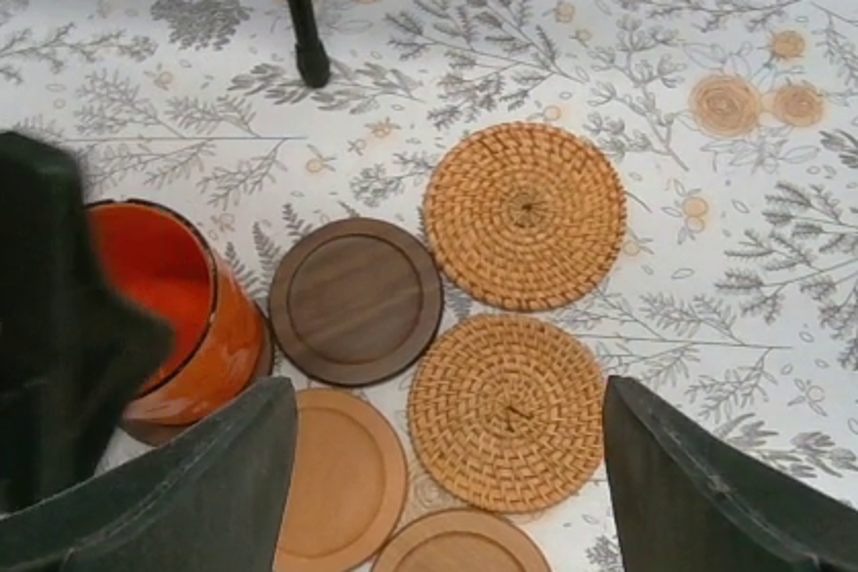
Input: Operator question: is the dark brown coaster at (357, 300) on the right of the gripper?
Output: No
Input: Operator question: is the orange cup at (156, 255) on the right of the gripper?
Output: No
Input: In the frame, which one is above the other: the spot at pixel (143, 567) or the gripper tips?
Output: The gripper tips
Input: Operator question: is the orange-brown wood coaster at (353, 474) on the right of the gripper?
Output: No
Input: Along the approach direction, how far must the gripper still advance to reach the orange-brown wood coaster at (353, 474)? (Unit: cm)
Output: 10.0 cm
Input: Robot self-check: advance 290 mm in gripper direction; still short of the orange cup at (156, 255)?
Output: No
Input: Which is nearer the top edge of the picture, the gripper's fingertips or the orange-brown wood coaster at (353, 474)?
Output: The gripper's fingertips
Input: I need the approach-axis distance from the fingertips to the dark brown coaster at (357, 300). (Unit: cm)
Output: 18.1 cm
